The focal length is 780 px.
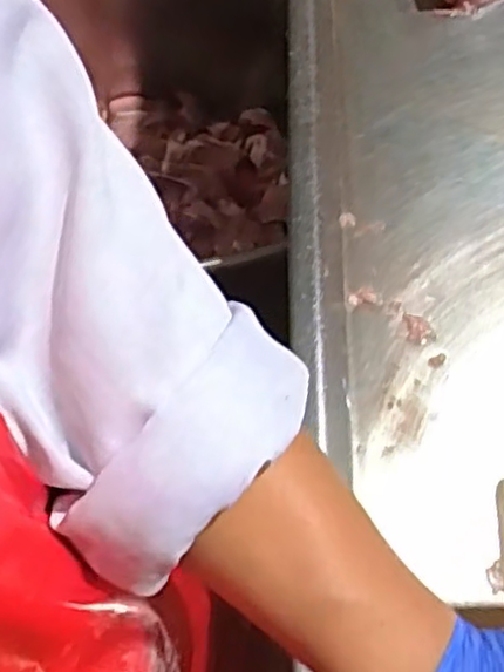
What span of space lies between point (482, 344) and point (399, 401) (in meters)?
0.083

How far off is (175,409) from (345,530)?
3.31 inches

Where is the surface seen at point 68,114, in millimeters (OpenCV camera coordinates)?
(-63, -77, 277)

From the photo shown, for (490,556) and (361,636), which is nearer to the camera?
(361,636)

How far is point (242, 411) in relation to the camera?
0.291 meters

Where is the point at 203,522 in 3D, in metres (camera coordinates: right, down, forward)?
(-0.016, 0.065, 0.283)

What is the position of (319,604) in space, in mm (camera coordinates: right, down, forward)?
(25, 96, 289)

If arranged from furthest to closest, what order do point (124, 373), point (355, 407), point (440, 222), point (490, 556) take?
point (440, 222), point (355, 407), point (490, 556), point (124, 373)

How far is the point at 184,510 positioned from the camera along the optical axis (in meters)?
0.280

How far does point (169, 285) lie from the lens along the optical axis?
297 mm

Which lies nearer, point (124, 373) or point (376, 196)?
point (124, 373)

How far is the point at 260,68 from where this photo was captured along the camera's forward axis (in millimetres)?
1487

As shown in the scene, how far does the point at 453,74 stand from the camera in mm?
741

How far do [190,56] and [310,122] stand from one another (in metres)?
0.923

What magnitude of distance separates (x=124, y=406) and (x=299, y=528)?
0.079 metres

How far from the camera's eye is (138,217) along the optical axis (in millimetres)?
297

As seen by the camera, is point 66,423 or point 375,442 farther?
point 375,442

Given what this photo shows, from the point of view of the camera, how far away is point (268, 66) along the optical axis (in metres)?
1.473

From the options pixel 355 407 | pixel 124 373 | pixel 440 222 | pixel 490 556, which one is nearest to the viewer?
pixel 124 373

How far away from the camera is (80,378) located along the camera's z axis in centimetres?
28.8

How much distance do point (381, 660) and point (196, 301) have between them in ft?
0.481

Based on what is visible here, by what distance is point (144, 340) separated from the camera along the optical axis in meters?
0.287

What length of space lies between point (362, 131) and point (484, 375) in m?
0.261
